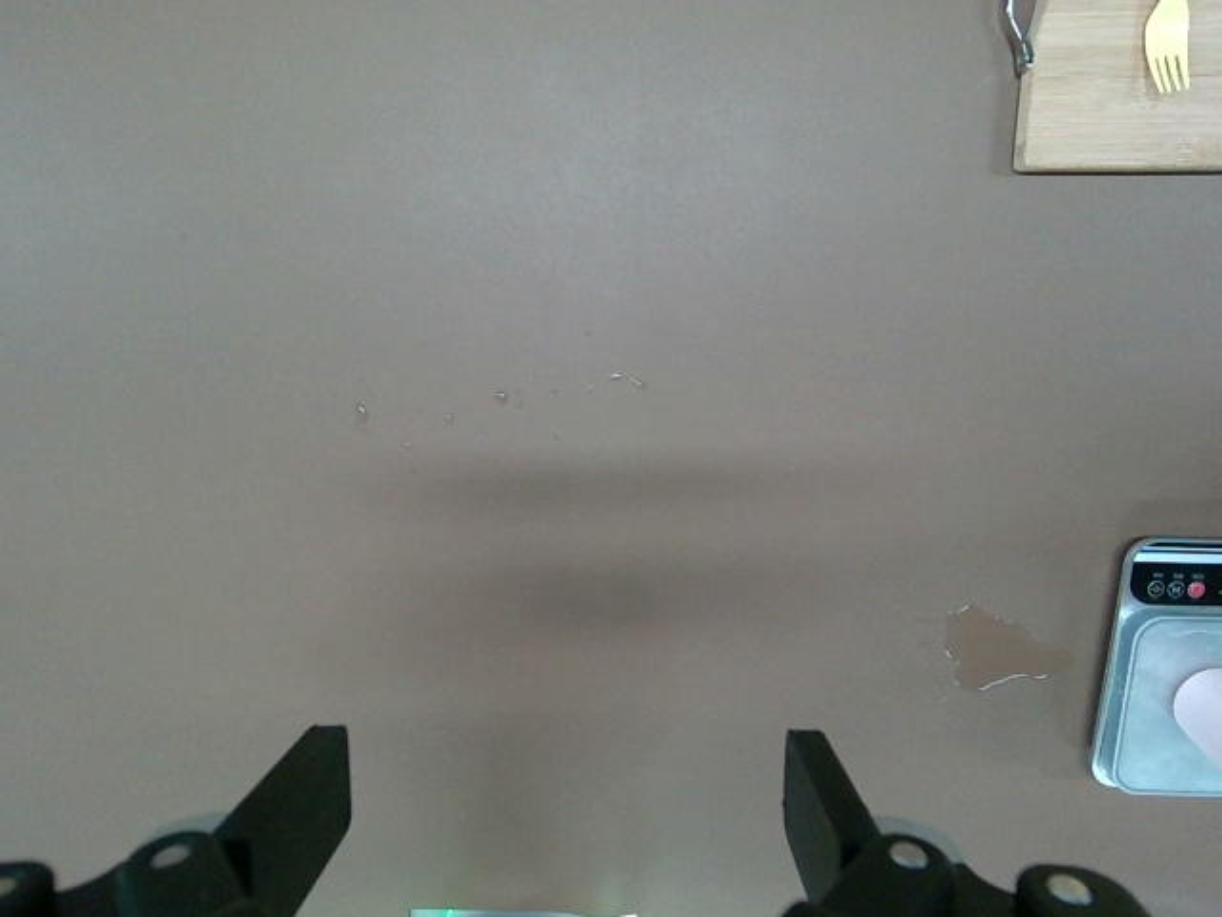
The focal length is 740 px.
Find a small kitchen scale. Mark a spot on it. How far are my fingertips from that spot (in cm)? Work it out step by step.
Where the fingertips would meet: at (570, 746), depth ≈ 16.4 cm
Small kitchen scale: at (1159, 702), depth ≈ 54.3 cm
Ahead = object depth − fingertip depth = 54.3 − 16.4 = 37.9 cm
Right of the fingertips ≈ 41.2 cm
Down from the fingertips ≈ 11.2 cm
Distance = √(ahead² + right² + down²) = √(37.9² + 41.2² + 11.2²) = 57.1 cm
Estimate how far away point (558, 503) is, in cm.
55.2
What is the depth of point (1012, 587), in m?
0.56
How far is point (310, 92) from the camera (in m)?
0.49
